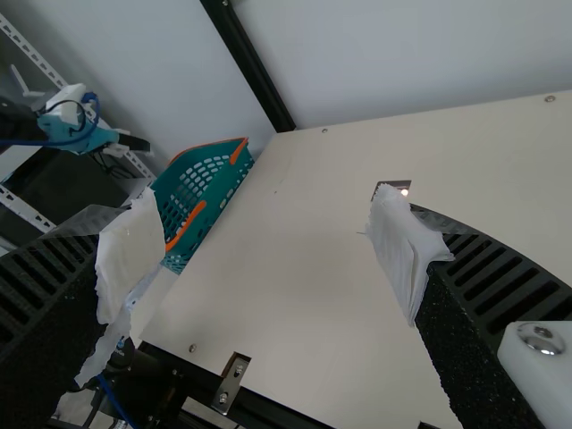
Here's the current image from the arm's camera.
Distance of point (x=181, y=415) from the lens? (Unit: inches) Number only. 20.2
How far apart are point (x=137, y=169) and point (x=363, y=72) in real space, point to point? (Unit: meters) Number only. 0.968
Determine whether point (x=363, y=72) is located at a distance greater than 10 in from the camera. yes
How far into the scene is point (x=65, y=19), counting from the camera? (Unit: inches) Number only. 41.2
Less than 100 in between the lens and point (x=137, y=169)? yes
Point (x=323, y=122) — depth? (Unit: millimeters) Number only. 912
